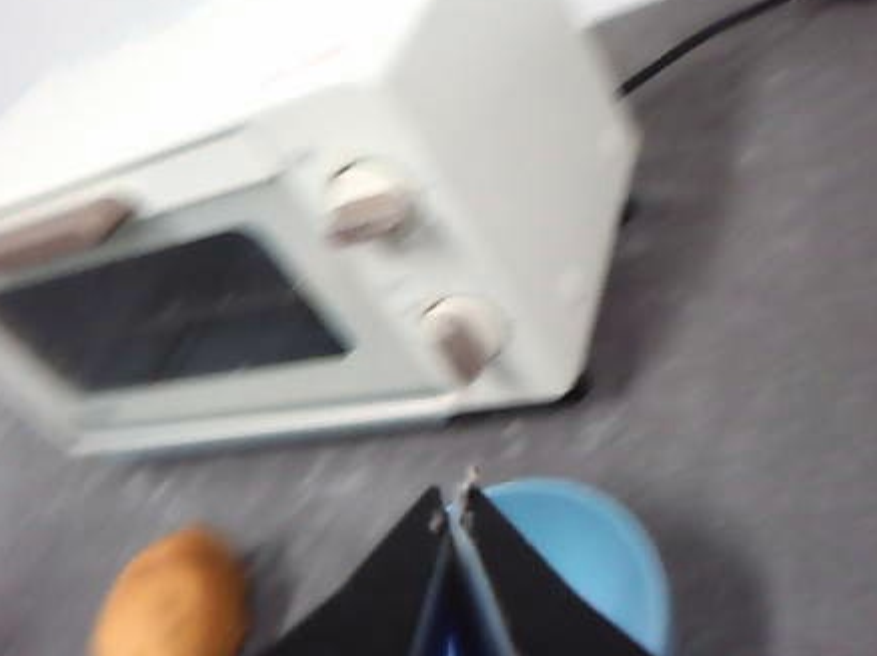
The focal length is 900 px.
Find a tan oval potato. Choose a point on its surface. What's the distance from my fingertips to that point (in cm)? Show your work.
Where the fingertips would meet: pixel (452, 509), depth ≈ 13.4 cm
Tan oval potato: pixel (171, 623), depth ≈ 40.5 cm
Ahead = object depth - fingertip depth = 40.5 - 13.4 = 27.1 cm
Right of the fingertips ≈ -12.6 cm
Down from the fingertips ≈ 10.3 cm
Straight-line distance = √(ahead² + right² + down²) = √(27.1² + (-12.6)² + 10.3²) = 31.6 cm
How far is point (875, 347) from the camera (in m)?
0.388
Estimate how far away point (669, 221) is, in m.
0.523
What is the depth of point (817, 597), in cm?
32.2
